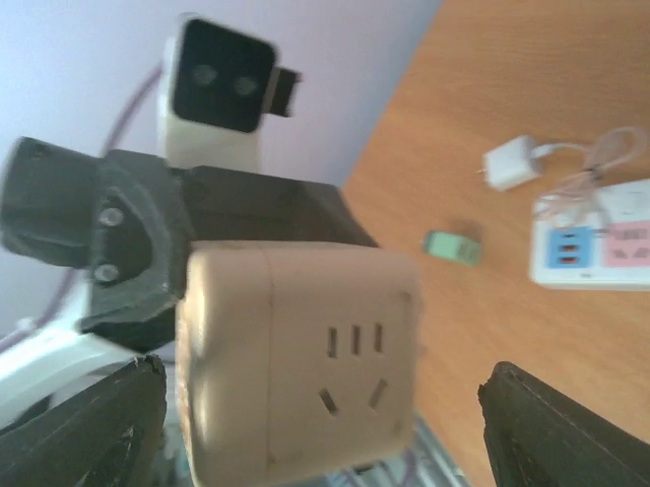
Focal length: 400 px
Q: From the camera's view, to reach the white power strip at (587, 256), which way must the white adapter at (297, 340) travel horizontally?
A: right
Q: Compared with the white power strip at (587, 256), is the white adapter at (297, 340) farther from the camera or closer to it?
A: closer
Q: To drag the white adapter at (297, 340) across to the white power strip at (587, 256), does it go up or down in the image?
A: up
